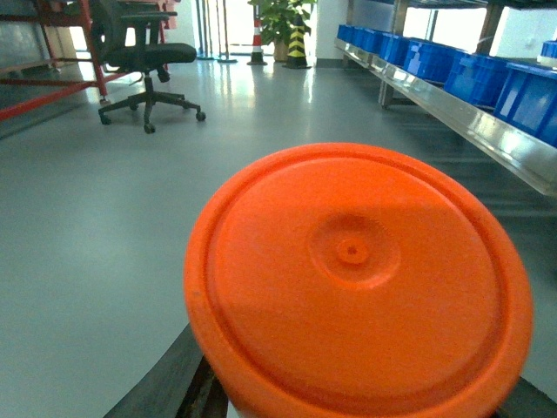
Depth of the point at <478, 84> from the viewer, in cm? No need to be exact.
122 cm
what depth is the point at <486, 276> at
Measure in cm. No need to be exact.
6 cm
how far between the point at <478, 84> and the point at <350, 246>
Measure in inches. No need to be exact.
56 in
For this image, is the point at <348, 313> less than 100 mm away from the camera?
yes
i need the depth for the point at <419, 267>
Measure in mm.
64 mm
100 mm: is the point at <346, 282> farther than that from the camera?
no
